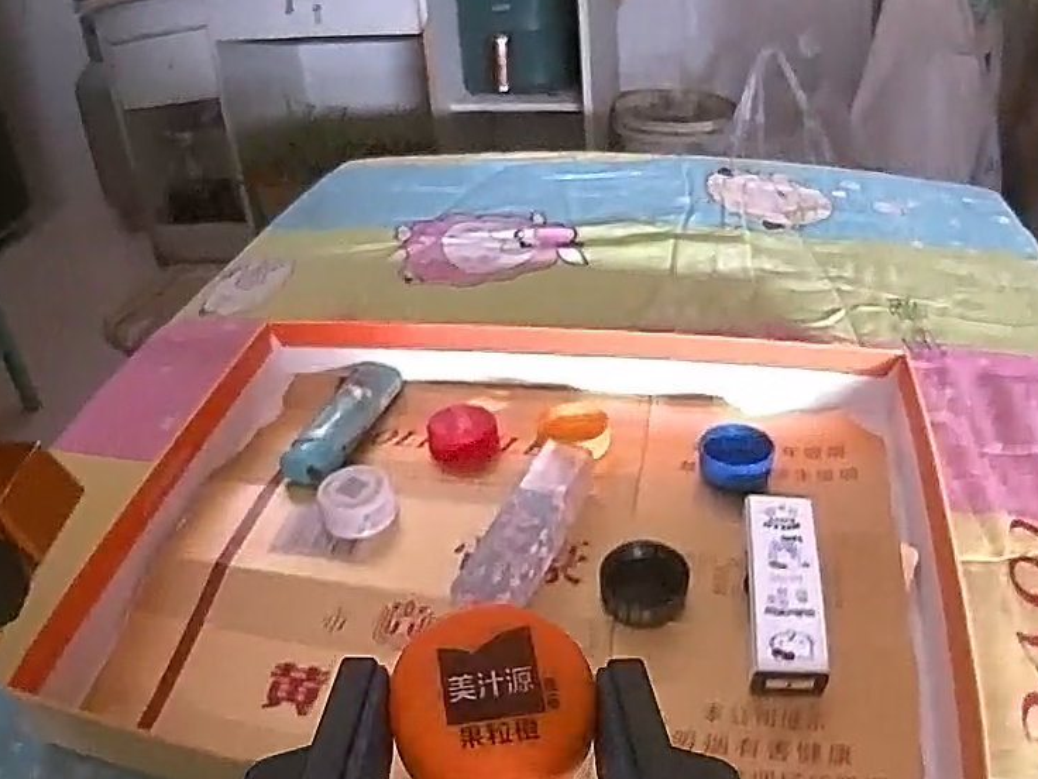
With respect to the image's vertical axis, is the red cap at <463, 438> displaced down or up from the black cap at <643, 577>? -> up
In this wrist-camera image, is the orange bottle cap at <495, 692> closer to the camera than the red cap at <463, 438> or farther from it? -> closer
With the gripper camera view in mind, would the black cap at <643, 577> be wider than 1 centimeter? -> yes
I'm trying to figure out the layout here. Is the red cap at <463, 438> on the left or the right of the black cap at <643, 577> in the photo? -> left
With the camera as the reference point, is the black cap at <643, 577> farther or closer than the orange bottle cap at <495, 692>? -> farther
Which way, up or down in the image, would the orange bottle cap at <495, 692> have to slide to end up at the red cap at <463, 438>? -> up
